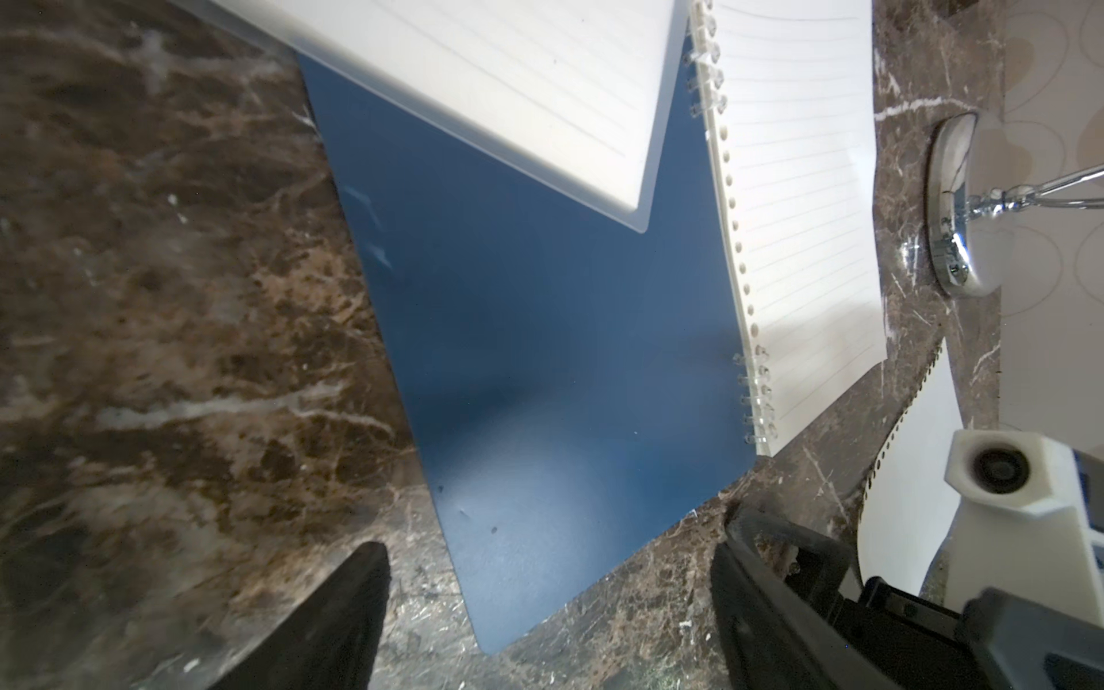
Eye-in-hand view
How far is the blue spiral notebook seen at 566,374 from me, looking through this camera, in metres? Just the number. 0.142
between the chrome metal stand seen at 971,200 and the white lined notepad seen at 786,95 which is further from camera chrome metal stand
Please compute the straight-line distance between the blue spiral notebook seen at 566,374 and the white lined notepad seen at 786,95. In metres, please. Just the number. 0.193
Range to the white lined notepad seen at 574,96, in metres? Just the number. 0.136
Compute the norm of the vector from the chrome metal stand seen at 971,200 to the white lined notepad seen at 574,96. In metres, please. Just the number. 0.359
